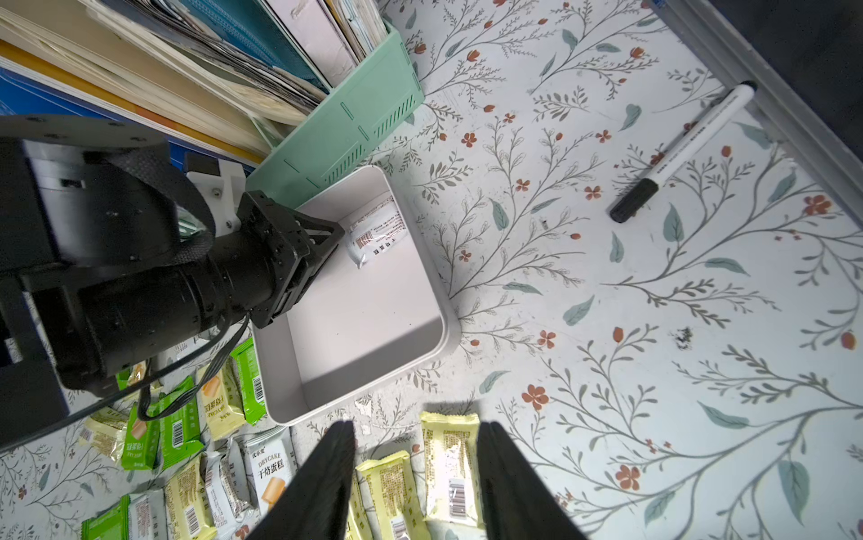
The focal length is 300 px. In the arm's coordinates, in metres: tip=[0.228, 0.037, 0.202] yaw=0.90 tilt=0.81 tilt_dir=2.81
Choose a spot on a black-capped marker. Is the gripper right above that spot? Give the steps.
Black-capped marker: at (677, 154)
Going straight down, the gripper lands at: (492, 388)
Gap right in the image ~ 0.165 m
Gap up in the image ~ 0.178 m
Image right, in the arm's axes = (cos(yaw), sin(yaw)) = (cos(0.90), sin(0.90)) = (0.622, 0.783)
Image up, in the arm's axes = (-sin(yaw), cos(yaw)) = (-0.783, 0.622)
Move = gap right * image right + gap up * image up = 0.165 * (0.622, 0.783) + 0.178 * (-0.783, 0.622) = (-0.037, 0.240) m
Target = tip + move = (0.228, 0.037) + (-0.037, 0.240) = (0.191, 0.277) m
Distance to move = sqrt((-0.037)**2 + 0.240**2) = 0.243 m
Lined up (within 0.02 m)? 0.243 >= 0.02, so no
